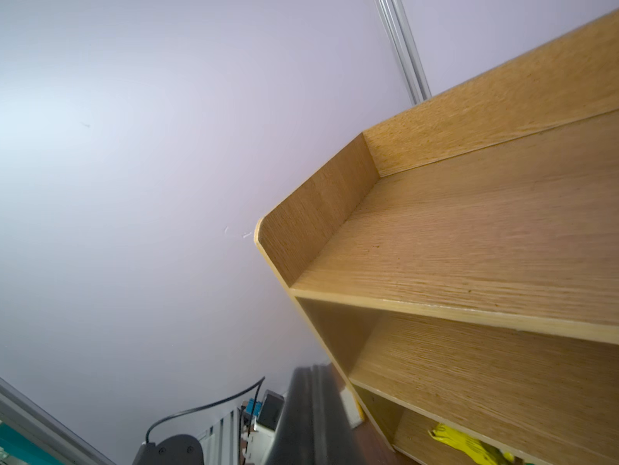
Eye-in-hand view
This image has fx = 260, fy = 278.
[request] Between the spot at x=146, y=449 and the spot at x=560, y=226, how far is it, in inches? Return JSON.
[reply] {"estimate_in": 15.1}
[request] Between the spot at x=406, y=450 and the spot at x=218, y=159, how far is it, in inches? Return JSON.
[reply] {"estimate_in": 21.8}
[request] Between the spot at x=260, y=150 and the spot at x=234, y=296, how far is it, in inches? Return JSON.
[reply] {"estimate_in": 12.0}
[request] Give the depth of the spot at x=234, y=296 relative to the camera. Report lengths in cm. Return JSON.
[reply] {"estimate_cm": 58.0}
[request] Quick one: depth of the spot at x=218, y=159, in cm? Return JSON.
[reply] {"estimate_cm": 49.9}
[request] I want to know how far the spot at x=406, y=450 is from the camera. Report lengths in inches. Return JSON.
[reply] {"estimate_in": 15.7}
